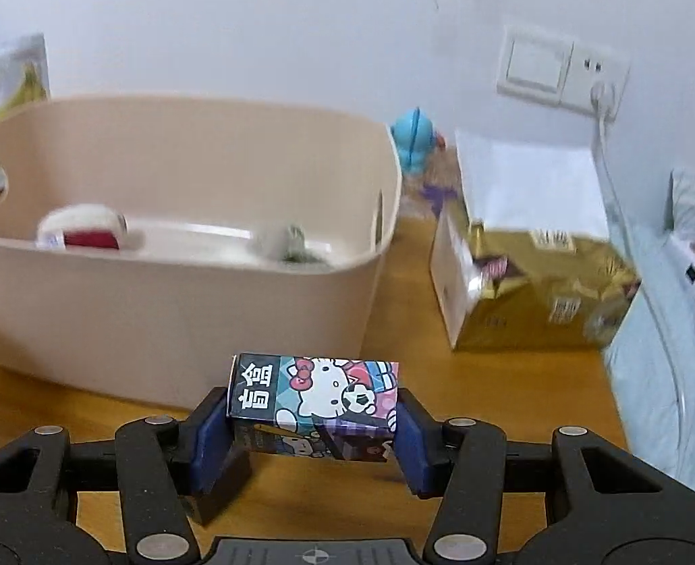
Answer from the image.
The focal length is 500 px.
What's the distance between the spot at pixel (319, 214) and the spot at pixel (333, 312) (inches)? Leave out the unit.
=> 7.5
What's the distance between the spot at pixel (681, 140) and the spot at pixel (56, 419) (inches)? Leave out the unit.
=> 30.5
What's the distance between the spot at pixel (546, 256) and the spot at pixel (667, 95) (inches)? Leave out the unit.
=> 17.5
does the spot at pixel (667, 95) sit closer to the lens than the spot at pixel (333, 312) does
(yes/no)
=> No.
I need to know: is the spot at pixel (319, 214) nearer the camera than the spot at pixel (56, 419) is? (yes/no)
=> No.
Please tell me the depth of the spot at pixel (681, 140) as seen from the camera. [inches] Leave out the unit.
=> 22.8
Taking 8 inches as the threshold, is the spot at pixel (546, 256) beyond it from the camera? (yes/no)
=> Yes.
